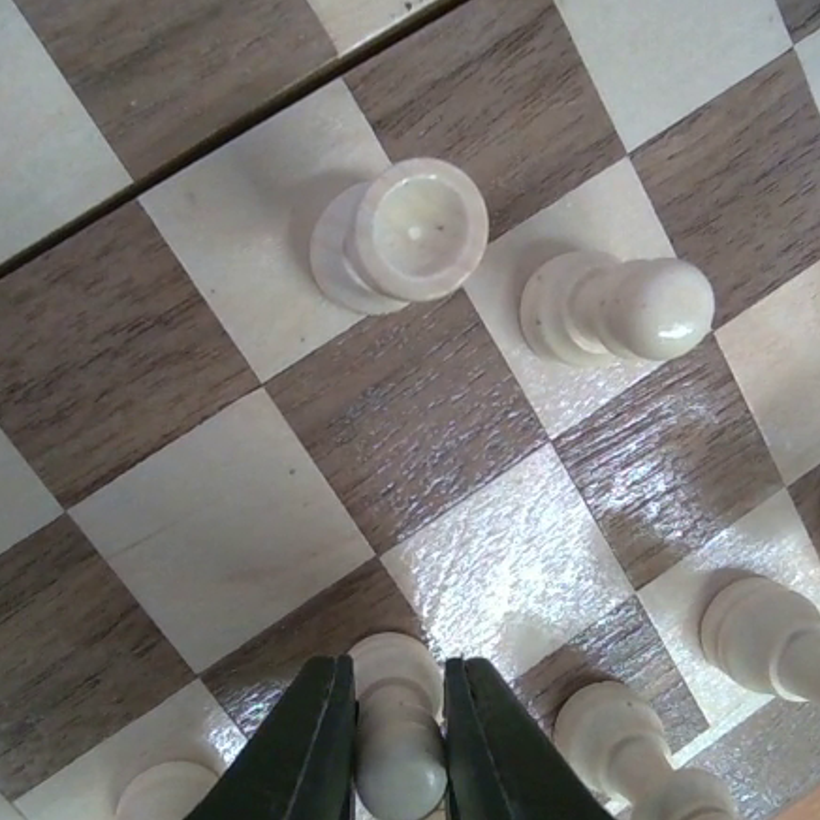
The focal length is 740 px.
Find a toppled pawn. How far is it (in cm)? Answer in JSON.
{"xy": [593, 309], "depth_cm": 8.9}
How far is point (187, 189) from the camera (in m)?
0.093
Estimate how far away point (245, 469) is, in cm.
10.1
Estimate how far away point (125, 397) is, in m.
0.096
